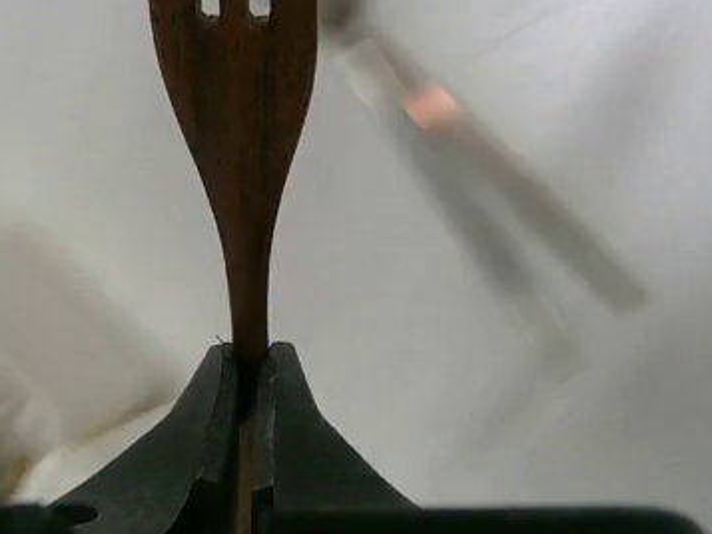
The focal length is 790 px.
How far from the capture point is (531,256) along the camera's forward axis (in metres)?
0.315

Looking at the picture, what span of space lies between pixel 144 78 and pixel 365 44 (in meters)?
0.121

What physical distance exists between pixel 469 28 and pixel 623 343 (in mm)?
133

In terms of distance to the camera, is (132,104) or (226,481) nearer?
(226,481)

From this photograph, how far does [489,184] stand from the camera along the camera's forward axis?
12.45 inches

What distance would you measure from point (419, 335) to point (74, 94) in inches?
8.67

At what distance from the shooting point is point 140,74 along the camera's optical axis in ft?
1.250

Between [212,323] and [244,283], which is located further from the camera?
[212,323]

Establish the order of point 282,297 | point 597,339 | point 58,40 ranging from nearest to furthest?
point 597,339 → point 282,297 → point 58,40

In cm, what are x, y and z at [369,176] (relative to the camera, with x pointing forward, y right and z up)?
(33.9, 0.5, 3.9)

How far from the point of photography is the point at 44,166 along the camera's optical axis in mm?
424

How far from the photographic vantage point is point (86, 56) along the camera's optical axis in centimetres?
39.3

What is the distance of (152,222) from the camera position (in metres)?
0.397

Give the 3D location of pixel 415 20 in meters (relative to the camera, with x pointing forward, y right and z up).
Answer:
(0.315, 0.023, 0.098)

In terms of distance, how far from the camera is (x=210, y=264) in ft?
1.269

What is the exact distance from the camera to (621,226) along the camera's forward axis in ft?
0.979

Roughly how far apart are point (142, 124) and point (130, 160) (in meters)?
0.021

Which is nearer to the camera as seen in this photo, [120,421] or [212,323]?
[120,421]

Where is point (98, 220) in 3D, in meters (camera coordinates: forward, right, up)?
(0.413, -0.138, 0.025)

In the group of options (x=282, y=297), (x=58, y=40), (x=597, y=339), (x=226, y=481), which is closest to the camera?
(x=226, y=481)

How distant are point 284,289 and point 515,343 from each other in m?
0.110

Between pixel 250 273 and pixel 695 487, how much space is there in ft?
0.804

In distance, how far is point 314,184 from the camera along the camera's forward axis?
1.153ft
